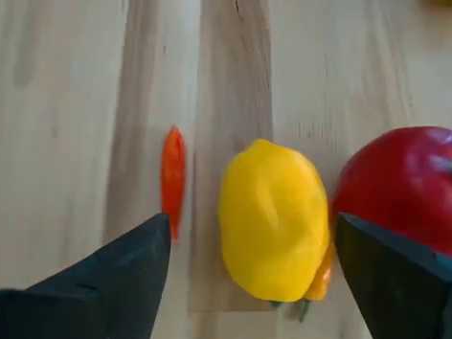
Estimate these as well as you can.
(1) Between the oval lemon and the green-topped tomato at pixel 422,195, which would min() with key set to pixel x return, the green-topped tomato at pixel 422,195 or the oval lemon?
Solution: the oval lemon
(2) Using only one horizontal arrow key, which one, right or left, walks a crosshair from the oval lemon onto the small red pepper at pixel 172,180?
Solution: left
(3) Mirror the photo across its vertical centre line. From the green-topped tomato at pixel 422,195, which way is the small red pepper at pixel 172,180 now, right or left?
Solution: right
